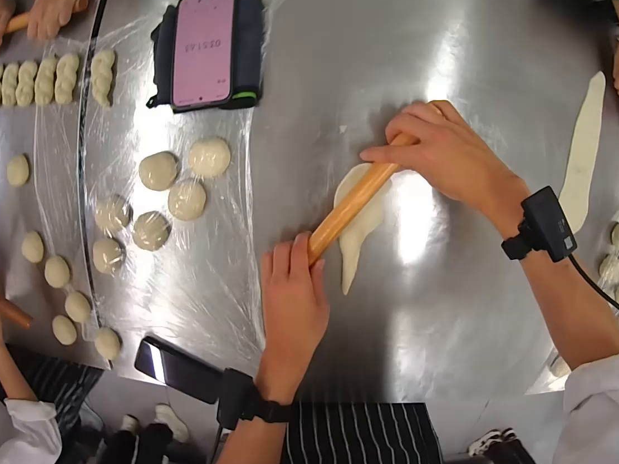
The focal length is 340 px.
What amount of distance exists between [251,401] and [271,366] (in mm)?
49

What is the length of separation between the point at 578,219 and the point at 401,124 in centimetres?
37.1

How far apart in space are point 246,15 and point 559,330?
1.704 feet

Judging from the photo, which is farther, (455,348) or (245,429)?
(455,348)

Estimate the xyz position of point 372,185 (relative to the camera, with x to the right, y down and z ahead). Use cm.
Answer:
(7.4, -5.6, 40.3)

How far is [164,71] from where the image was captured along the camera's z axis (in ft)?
1.20

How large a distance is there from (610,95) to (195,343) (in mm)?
838

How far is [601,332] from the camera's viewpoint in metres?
0.25

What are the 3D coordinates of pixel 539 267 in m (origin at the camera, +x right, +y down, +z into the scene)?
(0.241, 0.031, 0.300)

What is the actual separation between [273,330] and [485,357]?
41.6cm

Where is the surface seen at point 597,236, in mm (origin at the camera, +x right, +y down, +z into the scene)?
(542, -11, 481)

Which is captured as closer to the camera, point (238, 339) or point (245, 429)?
point (245, 429)

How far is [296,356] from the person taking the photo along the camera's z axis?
0.38 metres

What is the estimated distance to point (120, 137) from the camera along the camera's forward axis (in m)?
0.43

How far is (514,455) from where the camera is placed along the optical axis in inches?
57.07

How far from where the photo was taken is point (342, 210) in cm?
41.5

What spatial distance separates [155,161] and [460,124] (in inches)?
15.03

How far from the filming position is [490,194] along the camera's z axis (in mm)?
332

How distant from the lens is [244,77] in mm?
375

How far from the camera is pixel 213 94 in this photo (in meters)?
0.37
